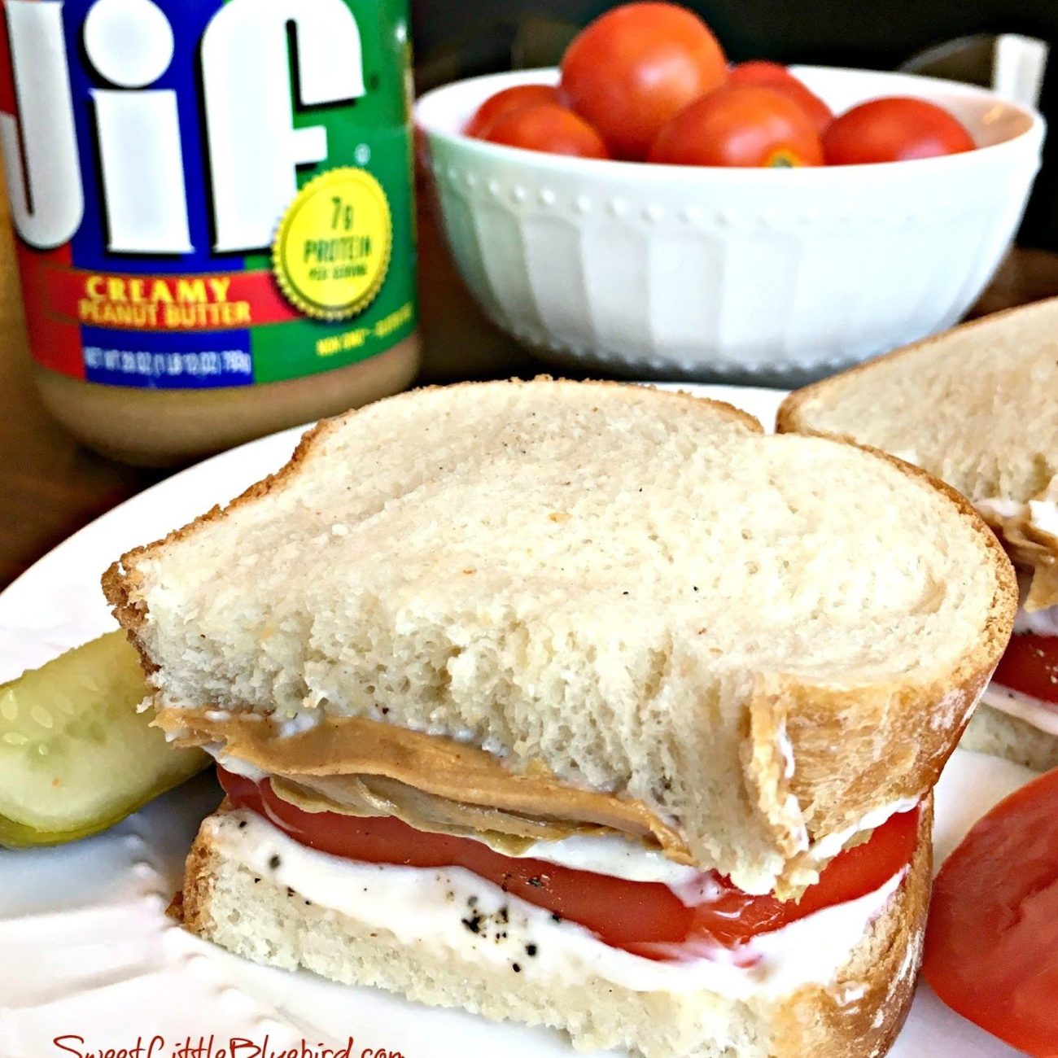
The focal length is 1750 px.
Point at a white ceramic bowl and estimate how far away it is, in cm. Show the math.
Location: (729, 240)
Opposite edges: (450, 244), (1012, 232)
Span in pixels = √((1012 − 450)² + (244 − 232)²) = 562 px
Real span ≈ 12.6 cm
Distance = focal length × real span ÷ span in pixels = 1750 × 12.6 ÷ 562 = 39.2 cm
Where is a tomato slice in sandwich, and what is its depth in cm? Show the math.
Location: (588, 889)
Opposite edges: (228, 793), (884, 884)
Span in pixels = √((884 − 228)² + (884 − 793)²) = 662 px
Real span ≈ 9.7 cm
Distance = focal length × real span ÷ span in pixels = 1750 × 9.7 ÷ 662 = 25.6 cm
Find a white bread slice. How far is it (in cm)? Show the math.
Location: (600, 602)
Opposite edges: (124, 557), (994, 653)
Span in pixels = √((994 − 124)² + (653 − 557)²) = 875 px
Real span ≈ 13.1 cm
Distance = focal length × real span ÷ span in pixels = 1750 × 13.1 ÷ 875 = 26.2 cm
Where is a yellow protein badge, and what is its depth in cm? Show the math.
Location: (334, 244)
Opposite edges: (316, 317), (355, 168)
Span in pixels = √((355 − 316)² + (317 − 168)²) = 154 px
Real span ≈ 3.1 cm
Distance = focal length × real span ÷ span in pixels = 1750 × 3.1 ÷ 154 = 35.2 cm
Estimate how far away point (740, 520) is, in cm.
28.1
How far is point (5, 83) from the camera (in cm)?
33.9
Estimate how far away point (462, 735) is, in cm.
25.6
